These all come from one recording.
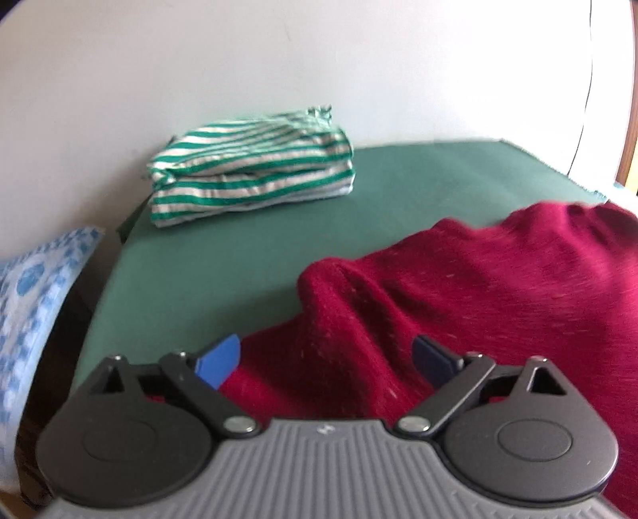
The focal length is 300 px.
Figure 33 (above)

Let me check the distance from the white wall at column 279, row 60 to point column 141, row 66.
0.238 m
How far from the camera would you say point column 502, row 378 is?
0.077 m
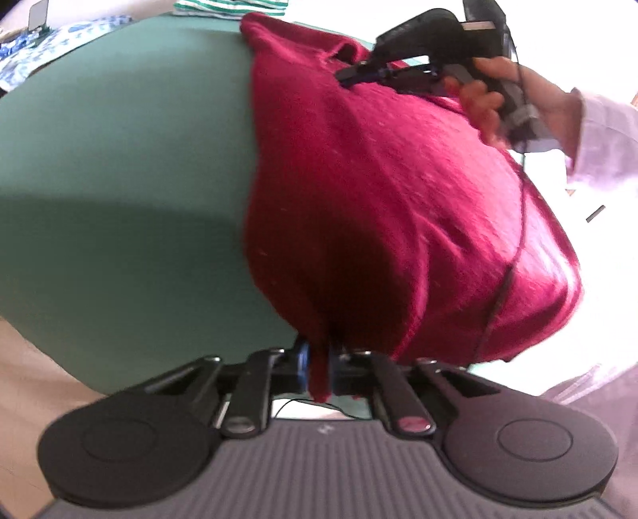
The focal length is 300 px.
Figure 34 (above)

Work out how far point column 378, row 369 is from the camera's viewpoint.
0.086 m
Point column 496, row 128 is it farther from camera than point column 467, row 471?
Yes
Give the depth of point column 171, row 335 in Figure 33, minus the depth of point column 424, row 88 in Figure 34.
-0.100 m
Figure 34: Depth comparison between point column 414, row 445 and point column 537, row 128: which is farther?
Point column 537, row 128
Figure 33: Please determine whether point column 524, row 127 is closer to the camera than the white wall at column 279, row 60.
No
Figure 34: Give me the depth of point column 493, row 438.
0.050 m
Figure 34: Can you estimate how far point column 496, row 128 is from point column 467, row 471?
0.306 m
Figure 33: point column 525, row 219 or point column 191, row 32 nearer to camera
Point column 525, row 219
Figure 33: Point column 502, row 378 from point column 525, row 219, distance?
0.266 m
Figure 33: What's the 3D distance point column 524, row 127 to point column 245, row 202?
0.751 m
